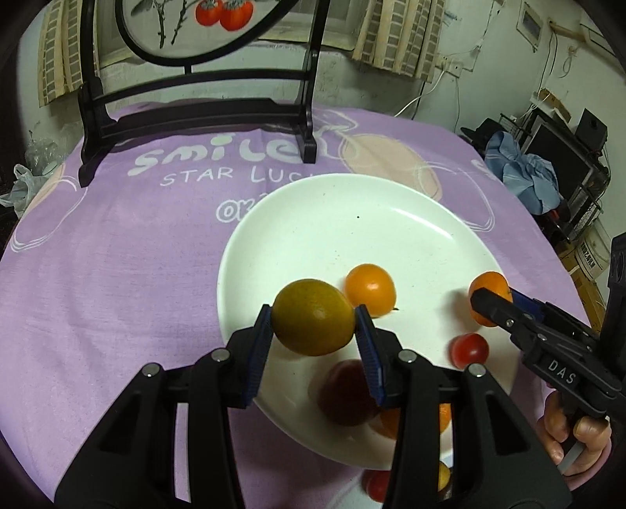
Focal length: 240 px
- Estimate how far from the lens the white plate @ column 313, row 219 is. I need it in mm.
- The white plate @ column 313, row 219 sits about 216 mm away.
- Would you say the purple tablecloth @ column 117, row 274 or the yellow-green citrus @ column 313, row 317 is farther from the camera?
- The purple tablecloth is further away.
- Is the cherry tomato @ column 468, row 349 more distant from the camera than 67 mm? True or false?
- true
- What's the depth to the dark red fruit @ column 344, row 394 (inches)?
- Around 4.0 in.
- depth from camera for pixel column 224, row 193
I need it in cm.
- Somewhere near 23.0 cm.
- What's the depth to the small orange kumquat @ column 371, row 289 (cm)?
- The camera is 15.0 cm from the small orange kumquat @ column 371, row 289.
